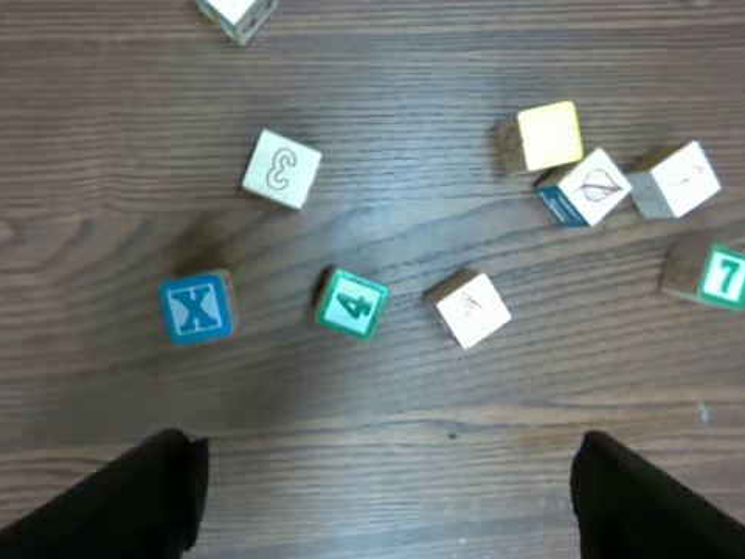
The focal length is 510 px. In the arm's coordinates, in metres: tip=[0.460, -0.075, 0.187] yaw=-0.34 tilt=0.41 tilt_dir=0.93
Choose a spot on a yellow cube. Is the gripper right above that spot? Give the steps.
Yellow cube: pixel (550, 135)
Going straight down, the gripper lands at: (328, 326)
Gap right in the picture: about 0.112 m
Gap up in the picture: about 0.097 m
Picture right, in the arm's axes = (cos(yaw), sin(yaw)) = (cos(-0.34), sin(-0.34)) = (0.943, -0.333)
Picture up, in the arm's axes = (-sin(yaw), cos(yaw)) = (0.333, 0.943)
Move = gap right * picture right + gap up * picture up = 0.112 * (0.943, -0.333) + 0.097 * (0.333, 0.943) = (0.138, 0.054) m
Goal = tip + move = (0.460, -0.075) + (0.138, 0.054) = (0.598, -0.021) m
Distance to move = sqrt(0.138^2 + 0.054^2) = 0.148 m
Lined up (within 0.02 m)? 0.148 >= 0.02, so no
